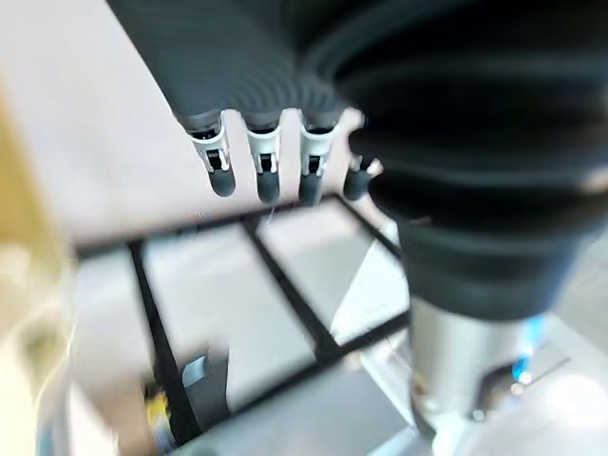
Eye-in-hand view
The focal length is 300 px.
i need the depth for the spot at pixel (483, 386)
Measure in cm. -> Estimated at 10.2 cm.
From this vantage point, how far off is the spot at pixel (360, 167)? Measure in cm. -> Depth: 19.1 cm.
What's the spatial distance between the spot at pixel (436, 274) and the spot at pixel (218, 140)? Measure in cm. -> Roughly 12.3 cm.
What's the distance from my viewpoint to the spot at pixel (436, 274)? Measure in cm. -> Its depth is about 6.2 cm.
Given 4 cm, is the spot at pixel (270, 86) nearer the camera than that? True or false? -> False.
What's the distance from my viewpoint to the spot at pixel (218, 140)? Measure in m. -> That's 0.144 m.
